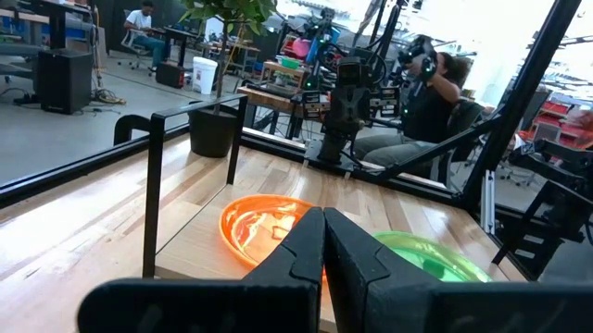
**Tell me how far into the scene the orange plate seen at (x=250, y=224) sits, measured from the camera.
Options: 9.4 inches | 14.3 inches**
14.3 inches

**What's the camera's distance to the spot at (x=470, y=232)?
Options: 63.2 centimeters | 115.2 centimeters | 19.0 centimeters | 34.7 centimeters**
63.2 centimeters

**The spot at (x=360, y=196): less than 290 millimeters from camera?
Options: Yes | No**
No

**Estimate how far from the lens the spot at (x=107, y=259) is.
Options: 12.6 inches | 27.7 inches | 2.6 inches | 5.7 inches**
12.6 inches

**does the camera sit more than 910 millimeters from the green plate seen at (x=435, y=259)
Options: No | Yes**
No

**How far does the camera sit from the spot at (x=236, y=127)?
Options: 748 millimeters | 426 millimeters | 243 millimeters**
426 millimeters

